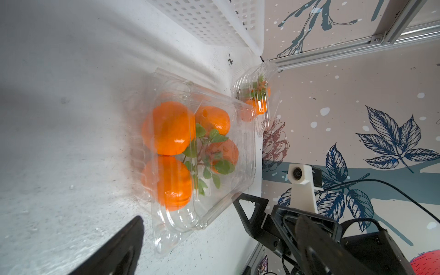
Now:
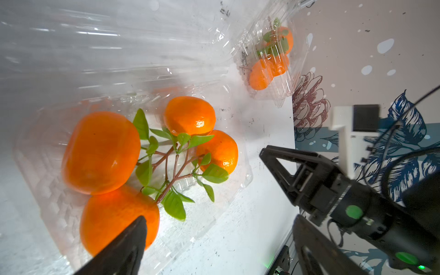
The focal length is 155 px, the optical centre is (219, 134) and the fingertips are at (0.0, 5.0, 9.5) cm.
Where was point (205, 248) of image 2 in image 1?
[194, 247]
